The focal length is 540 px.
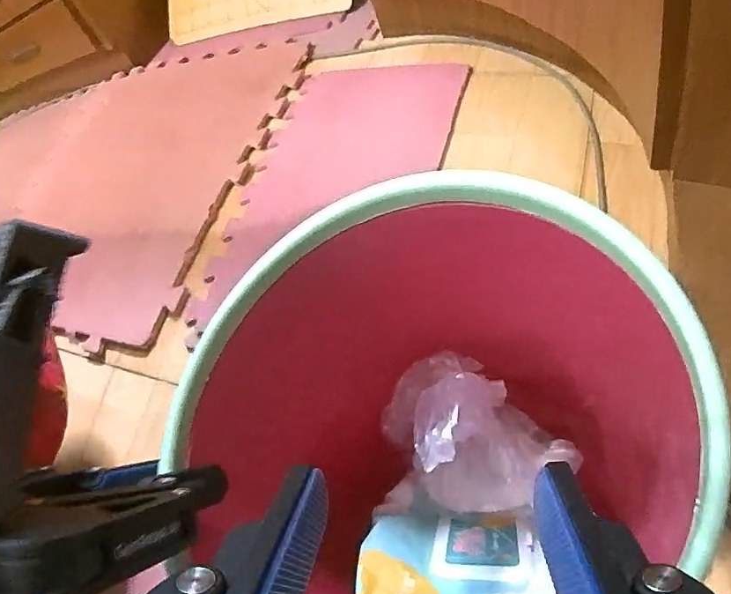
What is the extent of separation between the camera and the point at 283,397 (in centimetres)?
30.8

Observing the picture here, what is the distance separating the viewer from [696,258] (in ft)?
1.079

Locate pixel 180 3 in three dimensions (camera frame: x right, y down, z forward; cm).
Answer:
(-40.7, -62.2, 99.0)

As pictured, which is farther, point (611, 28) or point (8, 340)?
point (611, 28)

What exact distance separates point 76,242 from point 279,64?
0.770 m

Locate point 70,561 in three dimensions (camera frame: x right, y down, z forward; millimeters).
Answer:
(-80, 66, 115)

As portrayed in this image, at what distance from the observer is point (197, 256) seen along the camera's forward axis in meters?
0.662

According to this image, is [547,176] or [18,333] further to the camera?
[547,176]

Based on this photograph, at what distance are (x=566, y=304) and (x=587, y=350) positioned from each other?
1.28 inches

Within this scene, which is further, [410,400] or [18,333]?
[410,400]

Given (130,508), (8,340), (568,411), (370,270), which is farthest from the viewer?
(568,411)

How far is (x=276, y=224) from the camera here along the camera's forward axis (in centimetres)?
63.8

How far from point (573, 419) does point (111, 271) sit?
630 millimetres

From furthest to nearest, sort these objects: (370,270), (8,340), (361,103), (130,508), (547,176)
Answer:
(361,103) → (547,176) → (370,270) → (130,508) → (8,340)

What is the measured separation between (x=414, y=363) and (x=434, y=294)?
0.069 metres

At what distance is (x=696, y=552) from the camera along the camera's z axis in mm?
145

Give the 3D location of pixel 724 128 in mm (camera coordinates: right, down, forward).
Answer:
(244, -124, 305)

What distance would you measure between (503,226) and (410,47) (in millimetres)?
616

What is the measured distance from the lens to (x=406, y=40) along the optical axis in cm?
77.2

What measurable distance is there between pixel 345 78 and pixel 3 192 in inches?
33.17

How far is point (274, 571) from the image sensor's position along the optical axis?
8.3 centimetres

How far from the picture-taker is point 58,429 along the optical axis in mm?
408

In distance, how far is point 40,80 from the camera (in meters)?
1.122
